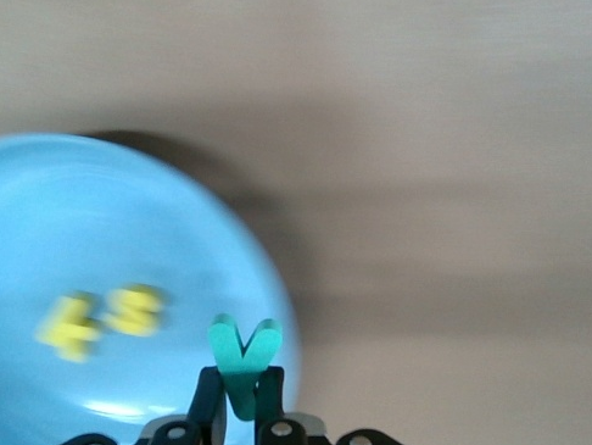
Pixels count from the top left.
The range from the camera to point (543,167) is 7.7 inches.
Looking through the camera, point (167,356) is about 9.2 inches away.
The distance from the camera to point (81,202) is 8.3 inches.
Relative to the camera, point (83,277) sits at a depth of 8.8 inches.
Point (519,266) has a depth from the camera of 8.3 inches.
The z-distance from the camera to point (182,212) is 8.1 inches.
